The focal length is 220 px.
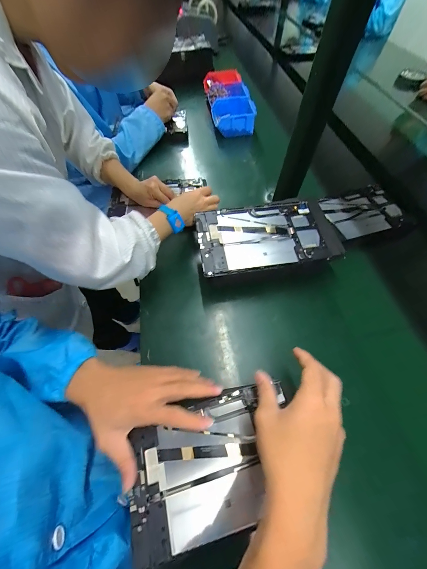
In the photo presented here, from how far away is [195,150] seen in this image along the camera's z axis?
0.792 metres

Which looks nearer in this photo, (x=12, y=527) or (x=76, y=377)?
(x=12, y=527)

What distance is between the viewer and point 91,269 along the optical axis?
1.053ft

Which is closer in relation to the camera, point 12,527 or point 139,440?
point 12,527

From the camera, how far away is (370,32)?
1.316 meters

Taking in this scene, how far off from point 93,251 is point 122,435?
0.252 m

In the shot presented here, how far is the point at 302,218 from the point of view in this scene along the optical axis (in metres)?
0.459

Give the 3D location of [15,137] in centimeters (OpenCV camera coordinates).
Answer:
(-19.7, -14.7, 22.3)

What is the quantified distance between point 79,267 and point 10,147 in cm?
14.6

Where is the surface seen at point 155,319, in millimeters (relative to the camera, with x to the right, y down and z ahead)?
(-112, 67, 435)

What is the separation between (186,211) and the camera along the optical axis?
492 millimetres

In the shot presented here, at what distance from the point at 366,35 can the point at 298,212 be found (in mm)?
1739

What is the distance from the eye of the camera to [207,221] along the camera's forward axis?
17.50 inches

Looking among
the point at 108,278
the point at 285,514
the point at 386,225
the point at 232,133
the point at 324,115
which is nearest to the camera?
the point at 285,514

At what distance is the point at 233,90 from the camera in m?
0.826

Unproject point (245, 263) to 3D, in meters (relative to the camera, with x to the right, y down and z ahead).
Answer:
(0.058, -0.039, 0.403)

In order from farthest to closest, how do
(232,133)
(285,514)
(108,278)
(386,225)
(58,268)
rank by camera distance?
(232,133), (386,225), (108,278), (58,268), (285,514)

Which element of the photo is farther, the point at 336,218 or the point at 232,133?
the point at 232,133

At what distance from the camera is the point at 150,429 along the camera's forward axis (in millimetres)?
315

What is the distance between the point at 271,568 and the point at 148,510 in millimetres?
172

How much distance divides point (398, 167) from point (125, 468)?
157.9cm

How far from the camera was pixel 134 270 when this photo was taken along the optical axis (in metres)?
0.379

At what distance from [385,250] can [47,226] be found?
66.6 cm
